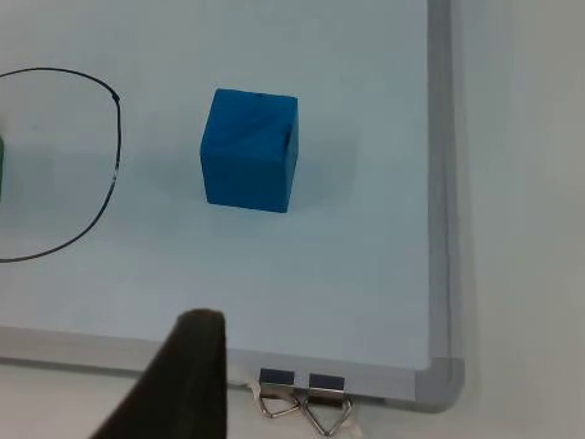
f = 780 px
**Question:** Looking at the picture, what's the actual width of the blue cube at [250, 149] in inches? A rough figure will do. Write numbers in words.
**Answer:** Two inches.

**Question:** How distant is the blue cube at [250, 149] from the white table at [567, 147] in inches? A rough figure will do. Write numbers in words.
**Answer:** Eight inches.

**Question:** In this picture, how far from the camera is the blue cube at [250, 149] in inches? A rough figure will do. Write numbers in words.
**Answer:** Seventeen inches.

